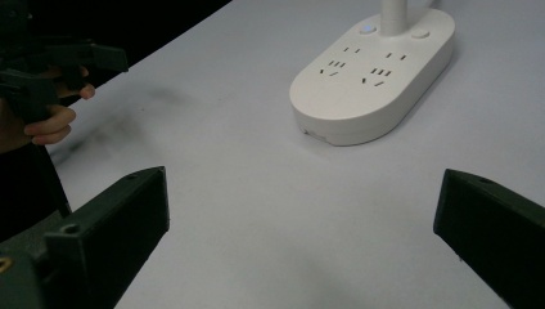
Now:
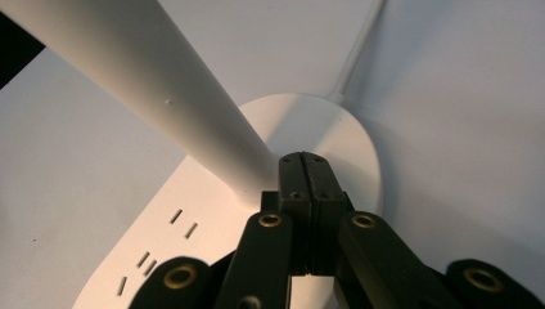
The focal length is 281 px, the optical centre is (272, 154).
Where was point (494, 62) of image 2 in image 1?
out of view
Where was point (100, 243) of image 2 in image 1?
[272, 92]
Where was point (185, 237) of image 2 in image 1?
[355, 52]
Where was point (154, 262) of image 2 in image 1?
[338, 62]
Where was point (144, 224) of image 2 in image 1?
[326, 54]
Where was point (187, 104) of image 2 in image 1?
out of view
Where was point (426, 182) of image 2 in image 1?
[474, 41]
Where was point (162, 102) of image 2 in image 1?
out of view
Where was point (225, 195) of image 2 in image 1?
[373, 38]
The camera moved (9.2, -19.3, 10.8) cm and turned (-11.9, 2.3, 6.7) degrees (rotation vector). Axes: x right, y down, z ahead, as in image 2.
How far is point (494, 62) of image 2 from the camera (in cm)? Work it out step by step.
Match in image 1: out of view, so can't triangulate
Depth ≈ 14.3 cm
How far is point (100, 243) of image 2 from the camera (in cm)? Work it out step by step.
Match in image 1: (272, 92)
Lens distortion: small
Without the rotation = (272, 92) rotated by (11.9, -2.3, -6.7) degrees = (249, 28)
Disparity in y = 28 - 243 = -215 px
Pixels from centre = 28 - 154 = -126 px
Depth = (focal length · move down - pixels from centre · move ahead) / disparity = (281 · (-19.3) - (-126) · 10.8) / (-215) = (-5423.3 - (-1360.8)) / (-215) = -4062.5 / (-215) = 18.9 cm
